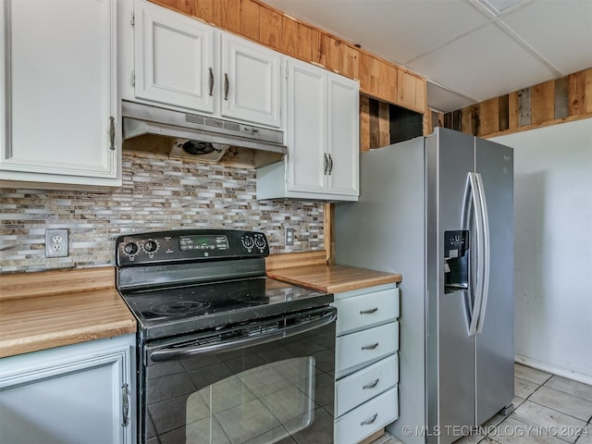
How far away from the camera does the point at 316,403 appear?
1.41 metres

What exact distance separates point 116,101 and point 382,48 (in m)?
1.77

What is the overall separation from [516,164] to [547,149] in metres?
0.24

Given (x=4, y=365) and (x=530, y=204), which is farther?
(x=530, y=204)

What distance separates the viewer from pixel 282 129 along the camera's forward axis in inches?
68.1

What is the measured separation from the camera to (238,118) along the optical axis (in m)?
1.57

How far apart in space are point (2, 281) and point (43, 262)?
0.15 m

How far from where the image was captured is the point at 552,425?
75.9 inches

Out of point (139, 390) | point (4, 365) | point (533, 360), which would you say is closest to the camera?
point (4, 365)

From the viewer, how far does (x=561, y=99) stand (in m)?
2.57

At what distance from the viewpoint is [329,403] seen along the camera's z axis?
1451mm

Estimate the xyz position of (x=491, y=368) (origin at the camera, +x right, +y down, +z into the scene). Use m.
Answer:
(1.18, 0.88, 1.91)

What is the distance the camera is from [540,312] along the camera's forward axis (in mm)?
2701

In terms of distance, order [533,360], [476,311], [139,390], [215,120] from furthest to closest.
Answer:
[533,360] > [476,311] > [215,120] > [139,390]

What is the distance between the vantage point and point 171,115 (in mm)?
1369

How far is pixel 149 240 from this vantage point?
1.50m

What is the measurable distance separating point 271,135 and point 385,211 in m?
0.81

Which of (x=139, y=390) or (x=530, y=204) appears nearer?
(x=139, y=390)

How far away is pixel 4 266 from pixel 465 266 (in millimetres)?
2174

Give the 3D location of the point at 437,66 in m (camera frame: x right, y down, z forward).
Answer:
(1.08, -1.19, 2.42)

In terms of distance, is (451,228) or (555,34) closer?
(451,228)

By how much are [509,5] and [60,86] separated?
223cm

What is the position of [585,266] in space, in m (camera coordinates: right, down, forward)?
(2.23, 0.35, 2.45)
